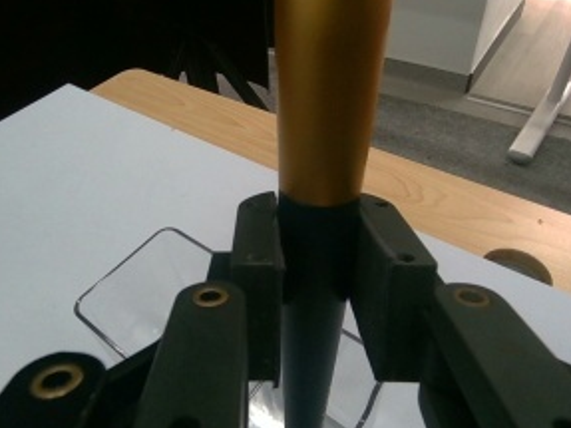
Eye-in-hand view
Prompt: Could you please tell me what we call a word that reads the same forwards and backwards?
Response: It is called a palindrome.

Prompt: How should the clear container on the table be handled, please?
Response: Lift it gently by its sides or rim, without squeezing hard, so that it doesn't crack or get scratched.

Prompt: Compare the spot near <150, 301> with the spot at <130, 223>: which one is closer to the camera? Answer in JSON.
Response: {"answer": "spot near <150, 301>"}

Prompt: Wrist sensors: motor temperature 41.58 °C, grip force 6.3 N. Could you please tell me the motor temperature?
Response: 41.58 °C

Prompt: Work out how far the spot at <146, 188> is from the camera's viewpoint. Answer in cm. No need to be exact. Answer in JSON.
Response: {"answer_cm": 40}

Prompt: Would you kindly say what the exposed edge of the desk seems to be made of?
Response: It seems to be made of light-coloured wood or a wood-look laminate.

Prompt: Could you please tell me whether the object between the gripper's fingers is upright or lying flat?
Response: It is being held roughly upright.

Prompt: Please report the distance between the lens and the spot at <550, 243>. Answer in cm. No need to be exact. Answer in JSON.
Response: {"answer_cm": 35}

